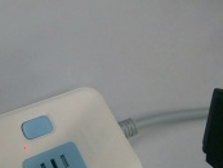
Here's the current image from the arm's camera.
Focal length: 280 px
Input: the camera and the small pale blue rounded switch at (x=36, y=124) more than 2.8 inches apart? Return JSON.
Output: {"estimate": true}
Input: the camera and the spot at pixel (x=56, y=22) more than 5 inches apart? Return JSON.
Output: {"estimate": true}
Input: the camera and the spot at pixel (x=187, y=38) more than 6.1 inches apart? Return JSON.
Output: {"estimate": true}
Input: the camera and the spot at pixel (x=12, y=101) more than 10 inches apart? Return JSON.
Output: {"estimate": false}
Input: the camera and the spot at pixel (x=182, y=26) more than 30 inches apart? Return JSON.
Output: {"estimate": false}
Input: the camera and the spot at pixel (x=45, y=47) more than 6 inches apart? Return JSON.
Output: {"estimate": true}
